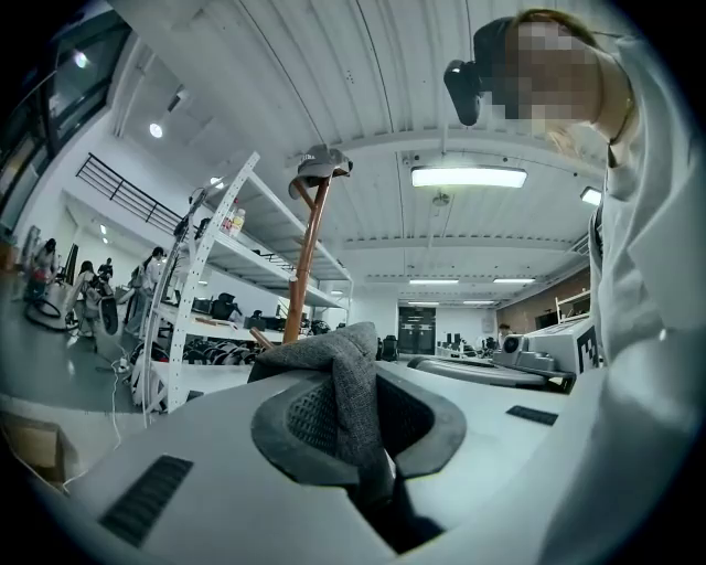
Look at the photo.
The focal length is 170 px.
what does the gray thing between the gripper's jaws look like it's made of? woven fabric
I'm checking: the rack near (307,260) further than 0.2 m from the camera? Yes
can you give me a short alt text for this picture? a fisheye view of a gripper holding gray fabric in a busy workshop, with shelves and people around.
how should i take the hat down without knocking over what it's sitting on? hold the wooden stand steady with one hand and lift the hat straight up by its brim.
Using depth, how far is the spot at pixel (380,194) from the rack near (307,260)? Looks like 2.11 m.
